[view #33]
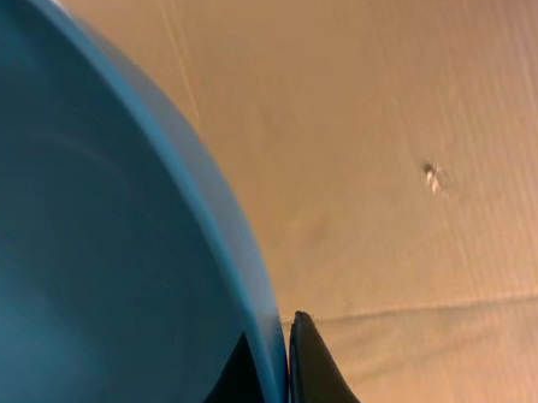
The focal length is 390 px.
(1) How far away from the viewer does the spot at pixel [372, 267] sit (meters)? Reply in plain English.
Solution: The spot at pixel [372, 267] has a depth from the camera of 0.340 m.
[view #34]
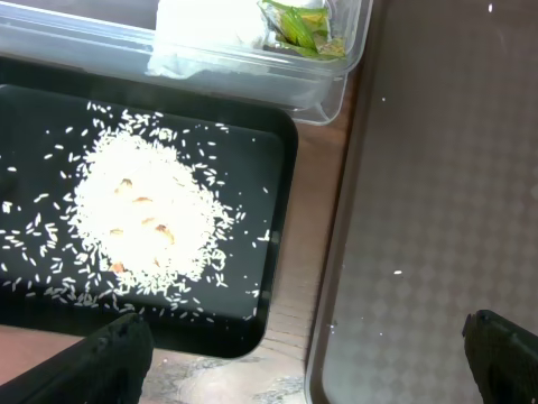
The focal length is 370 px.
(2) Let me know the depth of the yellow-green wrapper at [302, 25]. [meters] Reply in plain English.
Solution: The yellow-green wrapper at [302, 25] lies at roughly 0.211 m from the camera.
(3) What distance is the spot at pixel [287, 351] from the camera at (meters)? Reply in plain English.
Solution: Seen from the camera, the spot at pixel [287, 351] lies at a depth of 0.299 m.
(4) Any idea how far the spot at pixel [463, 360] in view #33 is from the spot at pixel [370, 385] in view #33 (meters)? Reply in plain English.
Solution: Measured in 3D, the distance from the spot at pixel [463, 360] in view #33 to the spot at pixel [370, 385] in view #33 is 0.090 m.
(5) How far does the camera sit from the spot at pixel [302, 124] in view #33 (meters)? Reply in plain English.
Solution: The spot at pixel [302, 124] in view #33 lies at roughly 0.333 m from the camera.
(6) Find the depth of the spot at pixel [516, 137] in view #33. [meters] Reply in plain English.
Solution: The distance between the camera and the spot at pixel [516, 137] in view #33 comes out to 0.275 m.
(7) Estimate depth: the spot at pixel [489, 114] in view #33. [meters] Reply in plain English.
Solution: The spot at pixel [489, 114] in view #33 has a depth from the camera of 0.278 m.
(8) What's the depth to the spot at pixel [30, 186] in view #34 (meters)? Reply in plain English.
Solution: Relative to the camera, the spot at pixel [30, 186] in view #34 sits at a depth of 0.318 m.
